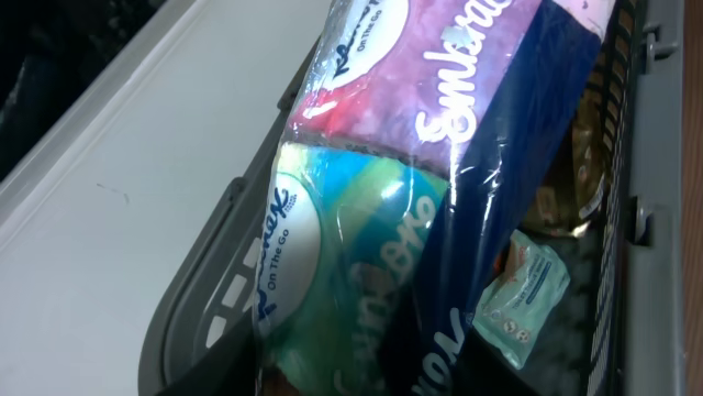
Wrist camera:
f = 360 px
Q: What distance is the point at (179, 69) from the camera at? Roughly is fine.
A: 428mm.
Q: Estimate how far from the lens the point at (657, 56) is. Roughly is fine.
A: 180mm.
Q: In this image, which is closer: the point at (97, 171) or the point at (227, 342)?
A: The point at (227, 342).
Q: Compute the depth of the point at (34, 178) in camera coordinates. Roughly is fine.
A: 362mm.
